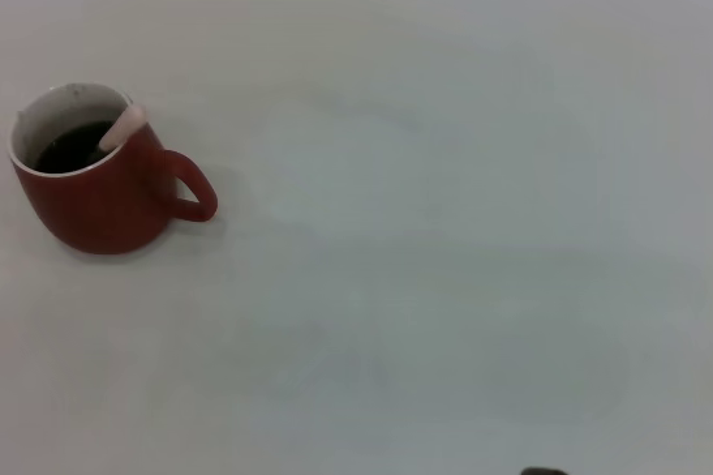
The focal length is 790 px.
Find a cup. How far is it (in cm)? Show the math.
Pixel: (98, 196)
Opposite edges: (49, 229), (153, 129)
Size in pixels = √((153 - 49)² + (229 - 129)²) = 144 px
Real size ≈ 10.1 cm
Depth = focal length × real size / size in pixels = 790 × 10.1 / 144 = 55.4 cm
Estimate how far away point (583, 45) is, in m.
0.677
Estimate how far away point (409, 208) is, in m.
0.593
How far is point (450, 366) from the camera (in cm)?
53.0
